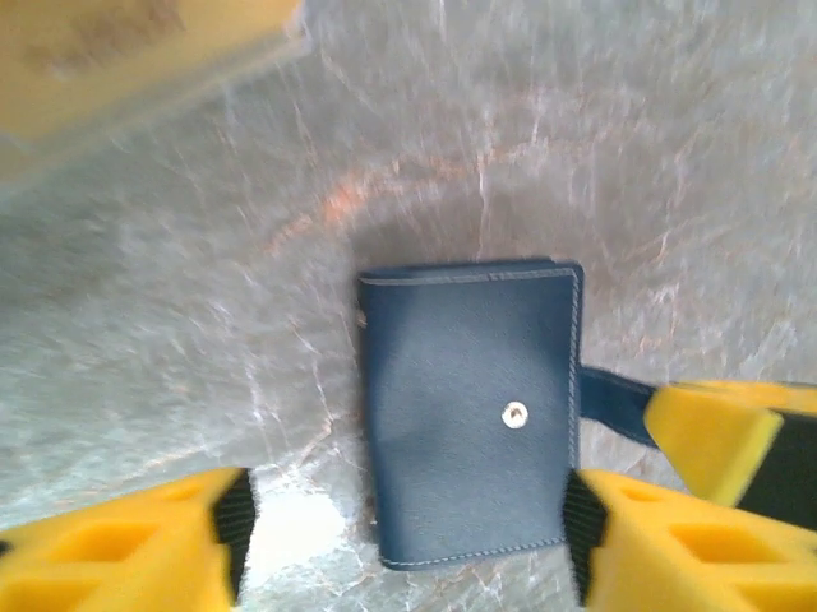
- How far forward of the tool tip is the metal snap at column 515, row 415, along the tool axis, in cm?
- 7.1 centimeters ahead.
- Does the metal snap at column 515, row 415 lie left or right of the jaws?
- I'd say right.
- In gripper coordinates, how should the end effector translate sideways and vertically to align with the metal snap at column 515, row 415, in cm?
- Move the gripper 3.7 centimeters right and 3.7 centimeters down.
